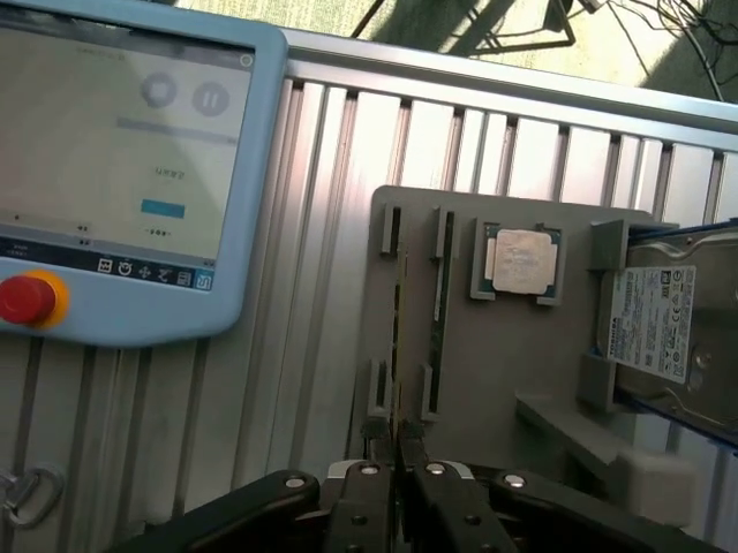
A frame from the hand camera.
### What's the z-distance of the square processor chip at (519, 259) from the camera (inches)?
about 12.3 in

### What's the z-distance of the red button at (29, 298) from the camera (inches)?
about 10.4 in

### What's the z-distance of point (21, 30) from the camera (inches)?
about 11.7 in

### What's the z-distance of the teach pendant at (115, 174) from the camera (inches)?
about 11.6 in

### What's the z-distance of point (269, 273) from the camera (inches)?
about 13.0 in

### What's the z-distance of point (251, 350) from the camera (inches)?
about 13.0 in

